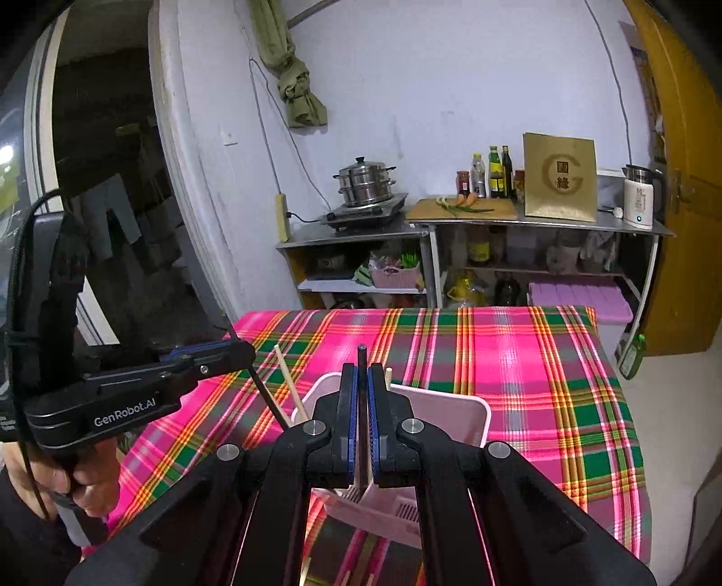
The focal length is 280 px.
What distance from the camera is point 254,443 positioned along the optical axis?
1.121 feet

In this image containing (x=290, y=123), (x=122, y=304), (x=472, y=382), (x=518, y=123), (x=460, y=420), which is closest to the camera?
(x=460, y=420)

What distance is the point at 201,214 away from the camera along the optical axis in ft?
3.252

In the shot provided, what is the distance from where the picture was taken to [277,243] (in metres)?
1.310

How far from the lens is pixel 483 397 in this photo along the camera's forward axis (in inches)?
13.11

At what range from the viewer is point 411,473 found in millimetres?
66

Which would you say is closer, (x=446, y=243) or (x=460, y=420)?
(x=460, y=420)

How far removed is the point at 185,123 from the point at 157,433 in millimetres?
1123

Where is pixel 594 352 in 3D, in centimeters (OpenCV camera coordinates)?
(37.8, 8.0, 32.2)

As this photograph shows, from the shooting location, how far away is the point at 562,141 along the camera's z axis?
624 mm

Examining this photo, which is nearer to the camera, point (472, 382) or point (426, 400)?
point (426, 400)

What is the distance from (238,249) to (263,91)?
86.0cm

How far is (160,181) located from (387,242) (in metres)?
2.526

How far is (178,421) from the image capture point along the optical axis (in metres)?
0.393

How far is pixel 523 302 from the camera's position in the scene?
4.173 feet

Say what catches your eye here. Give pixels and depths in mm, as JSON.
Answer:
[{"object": "holder", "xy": [451, 405], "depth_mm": 197}, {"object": "cloth", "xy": [518, 360], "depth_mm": 368}]

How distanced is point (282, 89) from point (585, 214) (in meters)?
1.560

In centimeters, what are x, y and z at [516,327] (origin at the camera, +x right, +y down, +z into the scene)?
(27.5, 4.3, 43.2)
